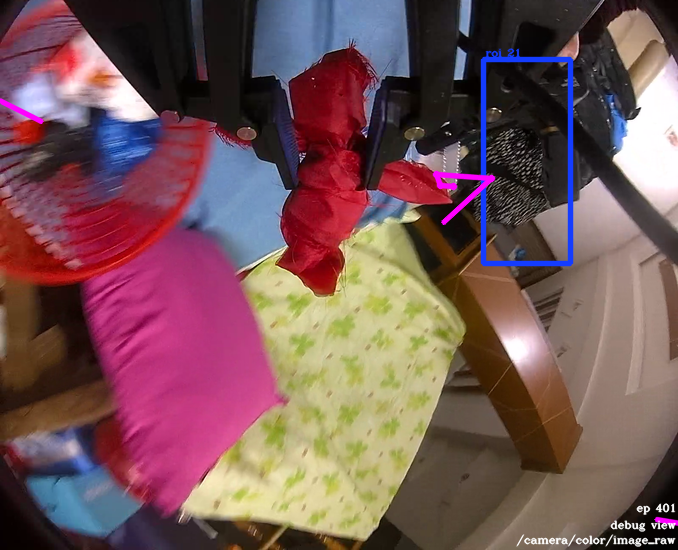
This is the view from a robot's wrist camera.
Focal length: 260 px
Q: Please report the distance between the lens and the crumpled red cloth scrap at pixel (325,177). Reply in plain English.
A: From the lens, the crumpled red cloth scrap at pixel (325,177) is about 11.5 cm away.
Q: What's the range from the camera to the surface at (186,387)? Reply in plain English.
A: Looking through the camera, the surface at (186,387) is about 21.7 cm away.
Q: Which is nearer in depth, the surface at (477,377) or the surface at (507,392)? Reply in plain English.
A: In this photo, of the surface at (477,377) and the surface at (507,392), the one closer to the camera is the surface at (507,392).
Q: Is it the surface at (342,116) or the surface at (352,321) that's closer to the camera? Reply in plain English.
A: Checking the surface at (342,116) against the surface at (352,321), the one with less depth is the surface at (342,116).
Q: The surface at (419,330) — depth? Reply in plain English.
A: The photo places the surface at (419,330) at a depth of 118.8 cm.
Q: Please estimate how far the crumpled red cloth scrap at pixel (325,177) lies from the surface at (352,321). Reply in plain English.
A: In the real scene, the crumpled red cloth scrap at pixel (325,177) and the surface at (352,321) are separated by 104.3 cm, point to point.
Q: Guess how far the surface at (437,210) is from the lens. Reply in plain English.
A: The surface at (437,210) has a depth from the camera of 129.2 cm.
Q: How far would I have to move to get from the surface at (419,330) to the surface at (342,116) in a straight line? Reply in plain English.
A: The vector from the surface at (419,330) to the surface at (342,116) has a length of 124.3 cm.
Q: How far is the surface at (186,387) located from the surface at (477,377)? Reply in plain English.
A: Measured point to point, the surface at (186,387) and the surface at (477,377) are 165.5 cm apart.
